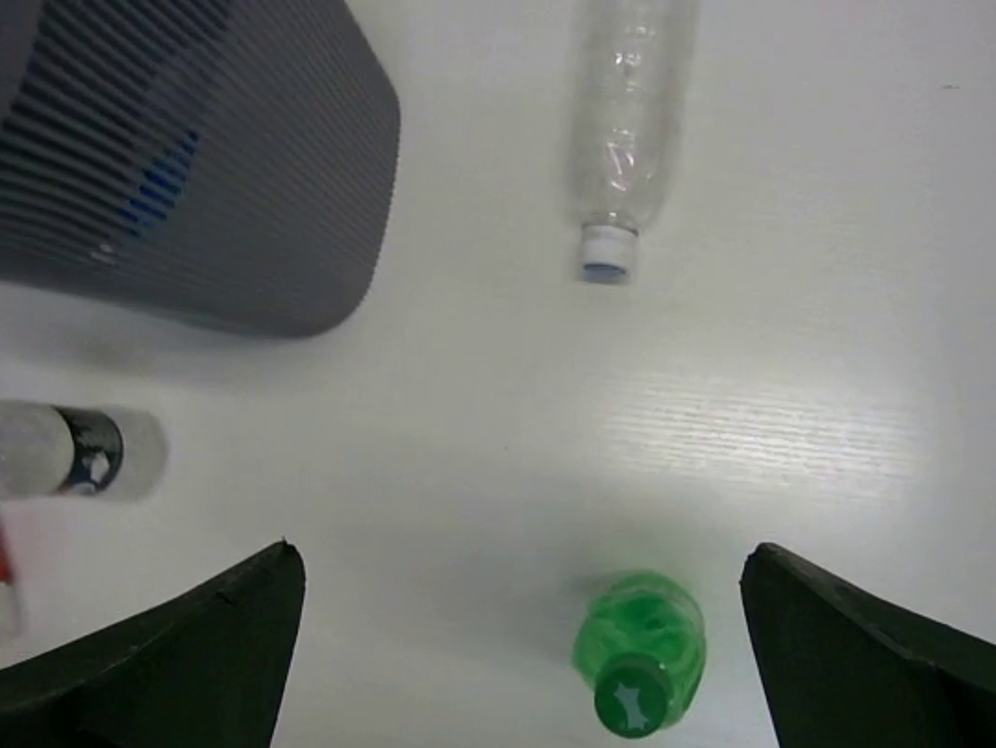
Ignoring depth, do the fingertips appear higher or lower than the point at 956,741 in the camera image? The fingertips are higher in the camera image.
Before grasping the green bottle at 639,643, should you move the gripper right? Yes
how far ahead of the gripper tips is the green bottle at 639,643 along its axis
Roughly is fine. Roughly 6 cm ahead of the tips.
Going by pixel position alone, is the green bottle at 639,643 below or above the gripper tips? In the camera image, the green bottle at 639,643 is below the gripper tips.
